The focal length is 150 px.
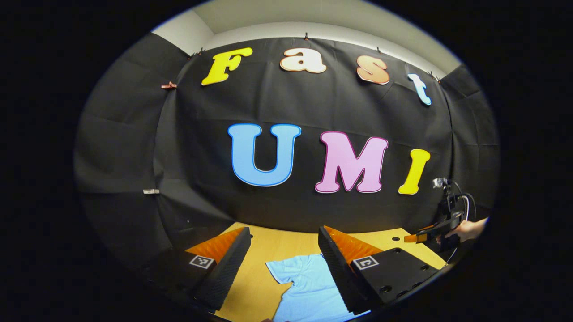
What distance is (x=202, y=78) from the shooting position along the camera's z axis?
22.72 inches

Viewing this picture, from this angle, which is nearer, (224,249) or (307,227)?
(224,249)

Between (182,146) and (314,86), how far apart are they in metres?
0.77

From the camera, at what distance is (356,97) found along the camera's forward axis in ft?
1.85

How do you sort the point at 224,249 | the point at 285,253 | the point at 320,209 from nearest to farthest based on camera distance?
the point at 224,249, the point at 285,253, the point at 320,209

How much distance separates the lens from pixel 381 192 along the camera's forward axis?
0.60 m

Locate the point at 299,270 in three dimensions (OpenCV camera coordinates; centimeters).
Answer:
(5.0, 45.4, 39.6)

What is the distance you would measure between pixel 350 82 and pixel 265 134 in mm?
525

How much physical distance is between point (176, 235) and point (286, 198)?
685 millimetres

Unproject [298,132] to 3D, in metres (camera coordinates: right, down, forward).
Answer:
(0.054, -0.153, 0.587)

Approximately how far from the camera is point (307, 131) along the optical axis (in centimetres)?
59.2

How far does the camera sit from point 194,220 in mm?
647

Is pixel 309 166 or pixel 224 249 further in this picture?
pixel 309 166

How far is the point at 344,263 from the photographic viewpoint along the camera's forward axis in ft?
0.22

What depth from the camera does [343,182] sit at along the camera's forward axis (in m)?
0.62

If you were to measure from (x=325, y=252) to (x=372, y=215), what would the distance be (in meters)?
0.72

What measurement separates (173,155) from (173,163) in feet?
0.15

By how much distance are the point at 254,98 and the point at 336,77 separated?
42.8 centimetres

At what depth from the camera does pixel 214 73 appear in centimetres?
56.9

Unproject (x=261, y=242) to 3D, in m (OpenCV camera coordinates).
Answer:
(-0.119, 0.428, 0.595)

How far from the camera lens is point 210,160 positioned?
2.094 feet

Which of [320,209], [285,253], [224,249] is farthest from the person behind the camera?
[320,209]
